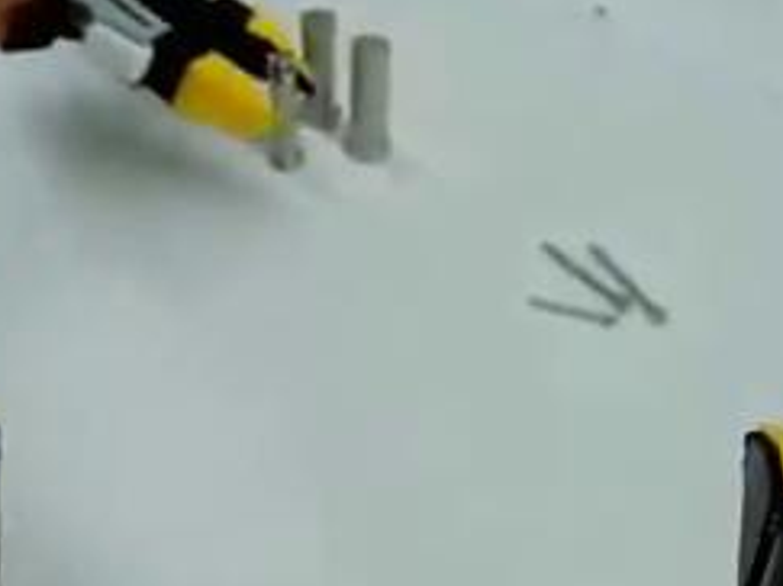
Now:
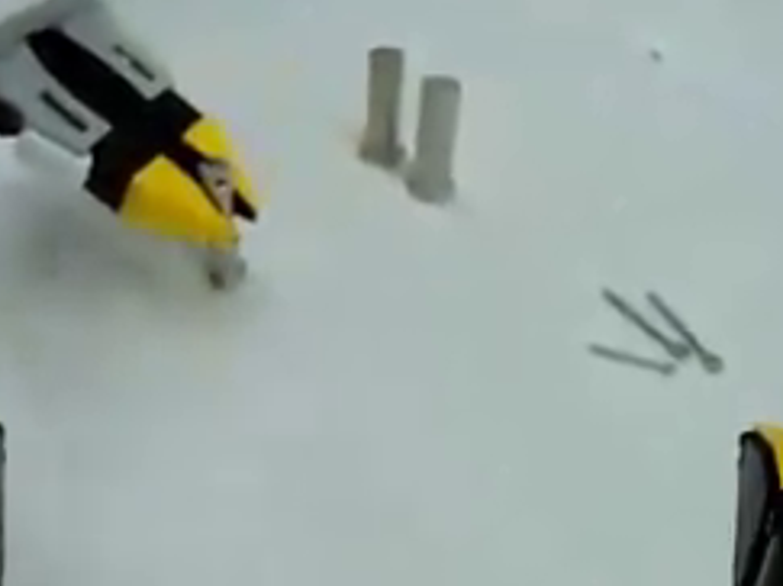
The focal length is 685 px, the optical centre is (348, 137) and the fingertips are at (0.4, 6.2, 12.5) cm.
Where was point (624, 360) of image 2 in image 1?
[565, 313]
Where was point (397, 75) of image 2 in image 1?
[330, 37]
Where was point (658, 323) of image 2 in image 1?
[600, 275]
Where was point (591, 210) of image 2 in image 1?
[534, 165]
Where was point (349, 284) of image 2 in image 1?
[289, 246]
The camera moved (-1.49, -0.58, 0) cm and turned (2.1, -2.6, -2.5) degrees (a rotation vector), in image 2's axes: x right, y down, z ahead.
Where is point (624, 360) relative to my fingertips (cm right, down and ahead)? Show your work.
Match in image 1: (565, 313)
Lens distortion: too large to triangulate
Estimated depth ≈ 26.3 cm
Right of the camera ≈ 11.7 cm
Down from the camera ≈ 9.5 cm
Offset = (right, down, depth) - fingertips = (11.7, 9.5, 26.3) - (0.4, 6.2, 12.5) = (11.3, 3.3, 13.8) cm
Between the fingers? no
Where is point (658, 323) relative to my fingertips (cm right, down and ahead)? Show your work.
Match in image 1: (600, 275)
Lens distortion: too large to triangulate
Estimated depth ≈ 28.0 cm
Right of the camera ≈ 14.1 cm
Down from the camera ≈ 8.4 cm
Offset = (right, down, depth) - fingertips = (14.1, 8.4, 28.0) - (0.4, 6.2, 12.5) = (13.7, 2.2, 15.5) cm
Between the fingers? no
